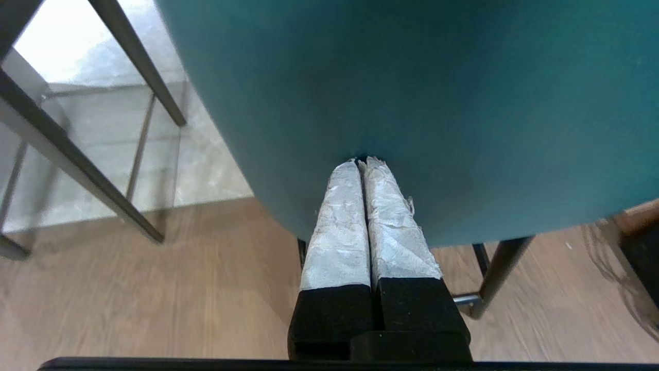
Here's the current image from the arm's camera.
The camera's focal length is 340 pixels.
the surface at column 179, row 187 depth value:
0.997 m.
measured depth of the surface at column 62, row 201:
0.969 m.
closer to camera (the surface at column 170, row 162 vs the surface at column 112, row 337):
The surface at column 112, row 337.
Euclidean distance the surface at column 234, row 262 to the surface at column 170, row 162:
0.407 m.
depth to the surface at column 537, row 341:
0.769 m.
lens-to-surface at column 234, row 262 distance:
0.878 m.
range to the surface at column 274, row 318:
0.808 m.
